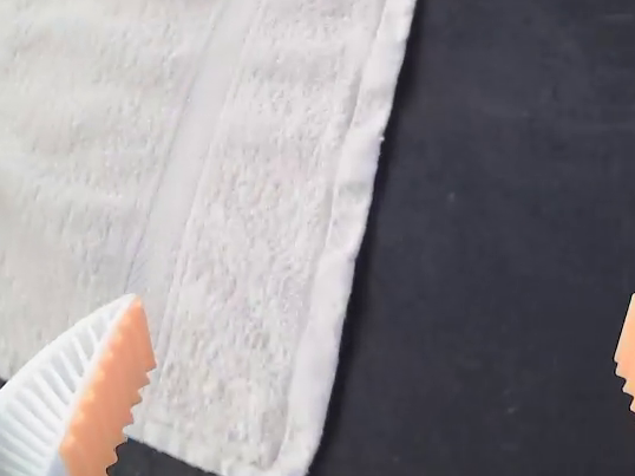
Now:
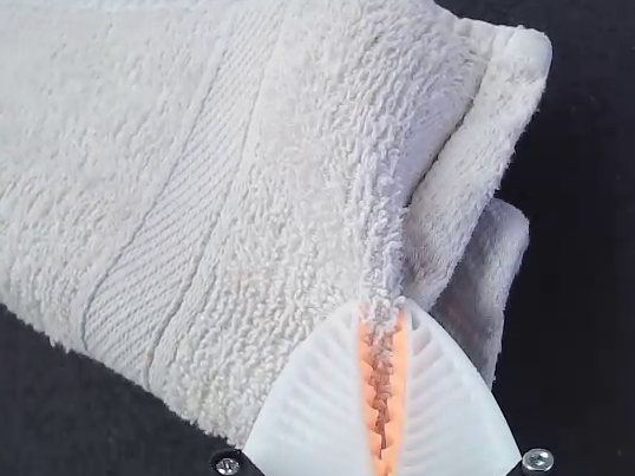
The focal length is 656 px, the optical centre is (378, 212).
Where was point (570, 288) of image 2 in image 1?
[376, 315]
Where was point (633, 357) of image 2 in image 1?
[429, 357]
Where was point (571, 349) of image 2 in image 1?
[383, 355]
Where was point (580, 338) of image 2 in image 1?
[387, 348]
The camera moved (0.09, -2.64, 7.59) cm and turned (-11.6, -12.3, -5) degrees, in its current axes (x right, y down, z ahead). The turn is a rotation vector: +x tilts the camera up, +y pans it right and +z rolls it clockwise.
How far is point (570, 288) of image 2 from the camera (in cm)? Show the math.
Same point in image 1: (376, 315)
Lens distortion: too large to triangulate
Depth by eye ≈ 15.3 cm
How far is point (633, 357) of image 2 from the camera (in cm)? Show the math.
Same point in image 1: (429, 357)
Lens distortion: too large to triangulate
Depth by eye ≈ 14.5 cm
